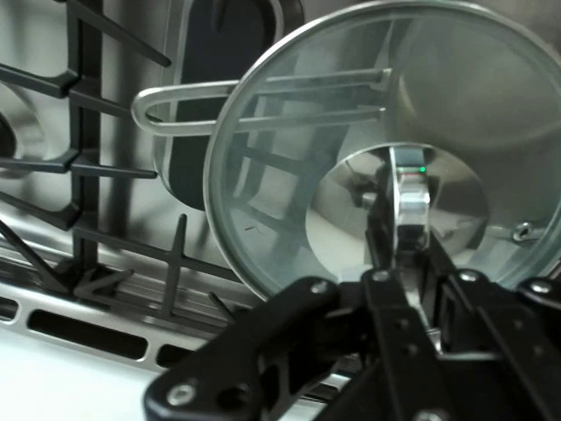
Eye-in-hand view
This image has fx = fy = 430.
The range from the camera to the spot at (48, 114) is 465 mm.
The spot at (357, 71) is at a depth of 166 mm.
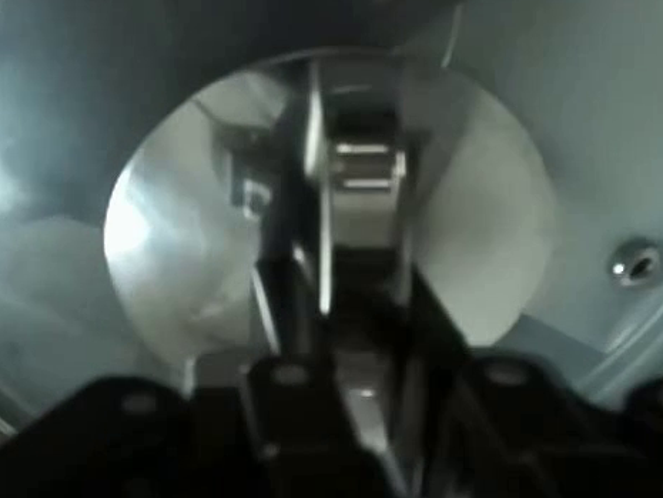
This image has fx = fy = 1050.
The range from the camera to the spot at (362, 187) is 161 mm.
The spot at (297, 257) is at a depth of 170 mm.
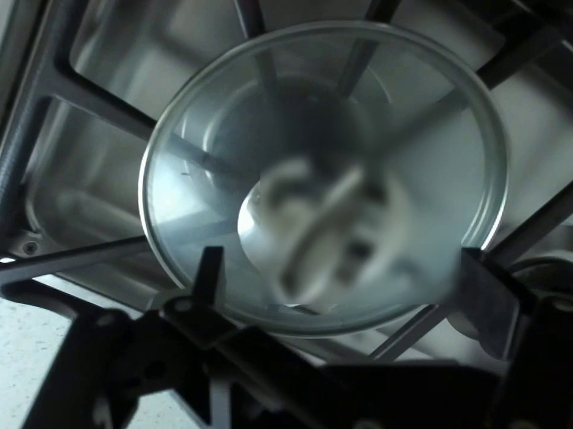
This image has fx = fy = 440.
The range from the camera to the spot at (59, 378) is 85 mm.
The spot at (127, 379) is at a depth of 105 mm.
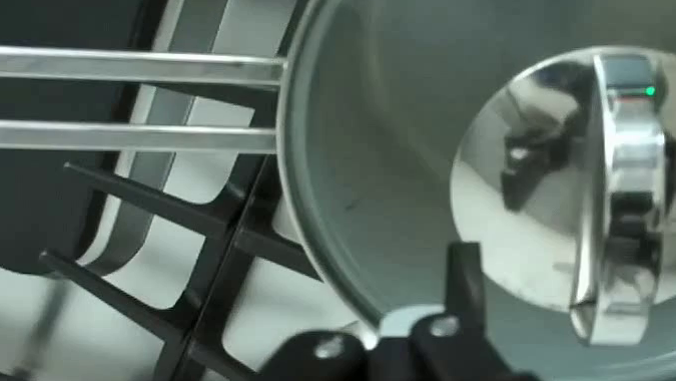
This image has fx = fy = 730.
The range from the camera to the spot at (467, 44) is 189 mm.
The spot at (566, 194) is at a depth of 178 mm.
